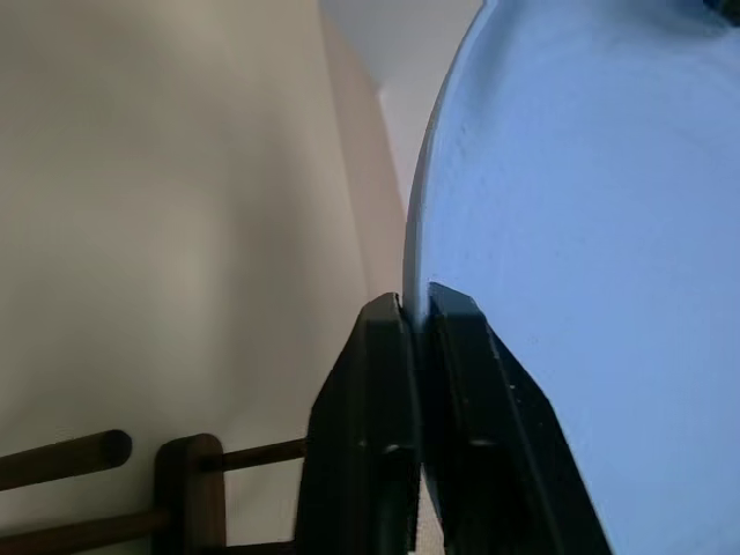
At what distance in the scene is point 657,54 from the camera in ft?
0.453

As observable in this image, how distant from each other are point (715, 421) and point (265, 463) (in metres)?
0.169

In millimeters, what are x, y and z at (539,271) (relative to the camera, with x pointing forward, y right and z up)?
(121, 46, 2)

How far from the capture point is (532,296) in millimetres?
120

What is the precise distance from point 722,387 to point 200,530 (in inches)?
8.15

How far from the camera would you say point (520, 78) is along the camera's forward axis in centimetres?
11.5

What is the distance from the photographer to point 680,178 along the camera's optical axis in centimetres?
14.4

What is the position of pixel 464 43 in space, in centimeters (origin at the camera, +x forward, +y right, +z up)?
(9.5, 2.1, 4.9)

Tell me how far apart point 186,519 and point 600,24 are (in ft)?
0.771

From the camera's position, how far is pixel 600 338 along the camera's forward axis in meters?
0.128

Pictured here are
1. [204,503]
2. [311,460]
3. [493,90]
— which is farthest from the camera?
[204,503]

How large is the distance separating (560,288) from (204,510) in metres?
0.180

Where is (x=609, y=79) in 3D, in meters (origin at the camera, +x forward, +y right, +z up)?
(0.132, 0.072, 0.058)

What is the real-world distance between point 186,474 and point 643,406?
183 mm

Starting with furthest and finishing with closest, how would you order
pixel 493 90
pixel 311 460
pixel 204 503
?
1. pixel 204 503
2. pixel 493 90
3. pixel 311 460

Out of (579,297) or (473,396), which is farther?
(579,297)

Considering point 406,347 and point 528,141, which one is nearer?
point 406,347

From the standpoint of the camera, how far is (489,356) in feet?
0.230

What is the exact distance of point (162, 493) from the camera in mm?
201

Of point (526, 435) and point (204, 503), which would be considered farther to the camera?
point (204, 503)

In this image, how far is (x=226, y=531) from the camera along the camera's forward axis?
212 millimetres

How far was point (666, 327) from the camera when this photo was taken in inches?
5.43
